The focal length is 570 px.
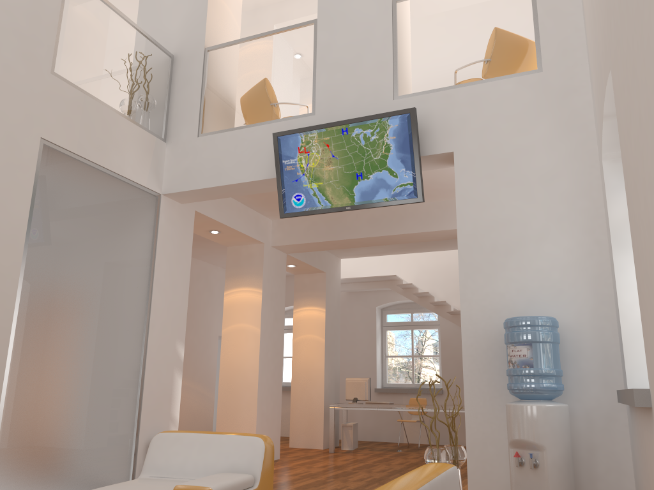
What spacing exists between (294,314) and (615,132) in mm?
7108

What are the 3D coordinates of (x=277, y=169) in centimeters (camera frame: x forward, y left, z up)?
(538, 47, 72)

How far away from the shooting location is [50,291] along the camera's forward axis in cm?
475

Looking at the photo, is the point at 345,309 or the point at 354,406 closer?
the point at 354,406

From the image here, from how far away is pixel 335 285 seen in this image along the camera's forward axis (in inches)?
413

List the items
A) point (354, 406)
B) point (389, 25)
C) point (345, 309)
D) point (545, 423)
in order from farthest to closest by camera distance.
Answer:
point (345, 309) → point (354, 406) → point (389, 25) → point (545, 423)

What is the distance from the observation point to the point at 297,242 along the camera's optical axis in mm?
8153

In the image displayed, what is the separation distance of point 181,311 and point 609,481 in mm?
4375

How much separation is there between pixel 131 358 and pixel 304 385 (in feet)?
15.4

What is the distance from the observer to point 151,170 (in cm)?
601

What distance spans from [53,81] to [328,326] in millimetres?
6316

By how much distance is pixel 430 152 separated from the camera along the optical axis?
5.00 meters

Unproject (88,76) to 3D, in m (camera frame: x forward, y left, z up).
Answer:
(5.34, 2.25, 1.59)

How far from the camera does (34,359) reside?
455 cm

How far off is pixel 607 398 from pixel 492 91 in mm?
2638

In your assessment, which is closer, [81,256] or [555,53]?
[555,53]

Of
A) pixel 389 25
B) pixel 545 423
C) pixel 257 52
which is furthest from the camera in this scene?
pixel 257 52

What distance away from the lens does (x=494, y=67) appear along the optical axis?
4971 millimetres

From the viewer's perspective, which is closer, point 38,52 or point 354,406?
point 38,52

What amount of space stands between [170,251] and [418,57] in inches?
129

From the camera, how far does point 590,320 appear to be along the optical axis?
4.18 m

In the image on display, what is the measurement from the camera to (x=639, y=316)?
3.79 m

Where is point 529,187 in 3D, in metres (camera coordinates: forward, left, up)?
(4.59, -1.64, 0.46)
